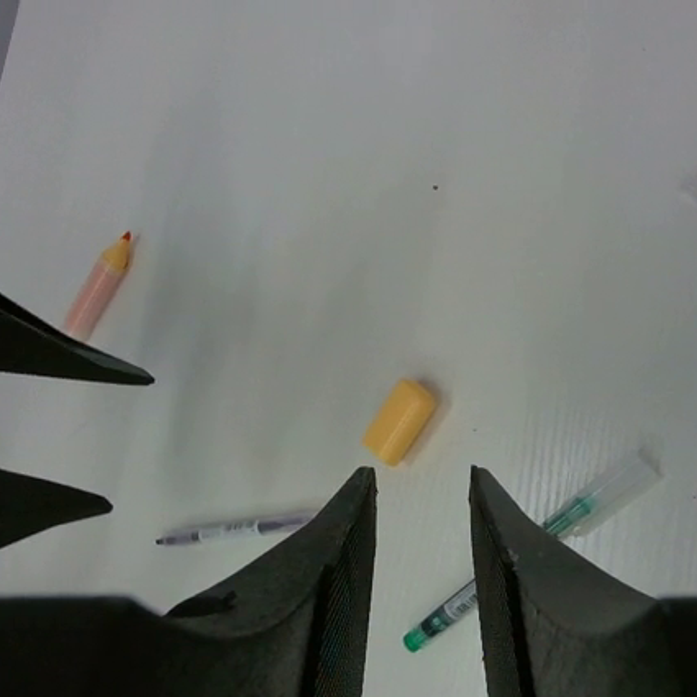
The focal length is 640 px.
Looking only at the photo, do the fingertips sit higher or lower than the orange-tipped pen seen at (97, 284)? Lower.
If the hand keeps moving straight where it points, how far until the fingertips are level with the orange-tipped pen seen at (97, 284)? 28.6cm.
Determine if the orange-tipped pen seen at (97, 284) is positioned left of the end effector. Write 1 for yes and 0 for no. 1
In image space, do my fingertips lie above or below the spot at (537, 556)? Above.
